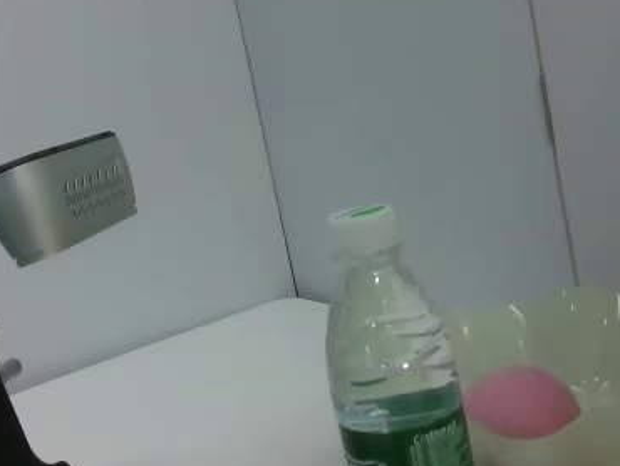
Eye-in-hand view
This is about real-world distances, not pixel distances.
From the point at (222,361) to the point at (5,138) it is 276 mm.
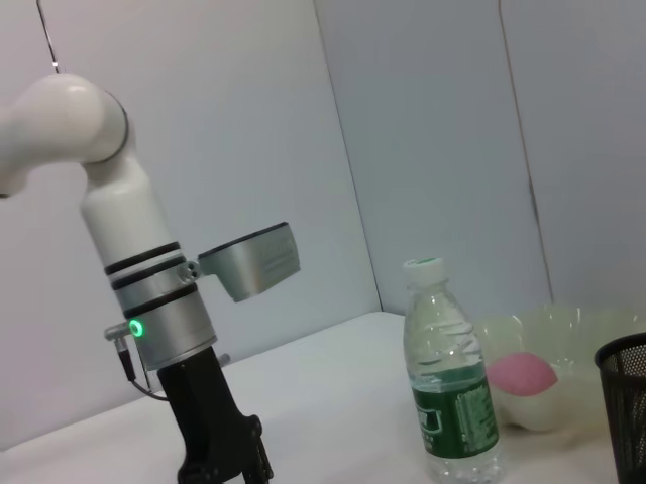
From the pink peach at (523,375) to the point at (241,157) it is 566 mm.
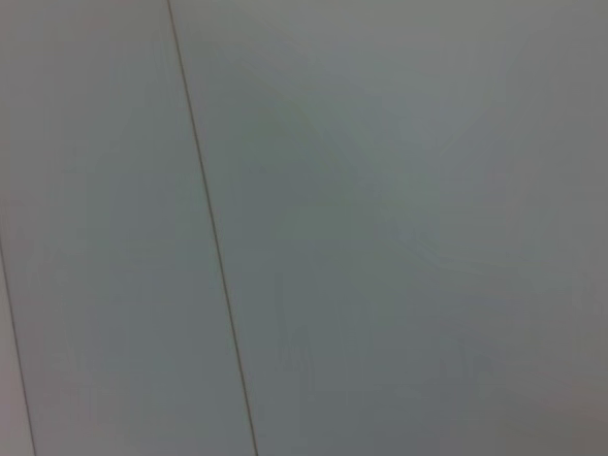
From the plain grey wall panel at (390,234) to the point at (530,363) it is 102 mm.
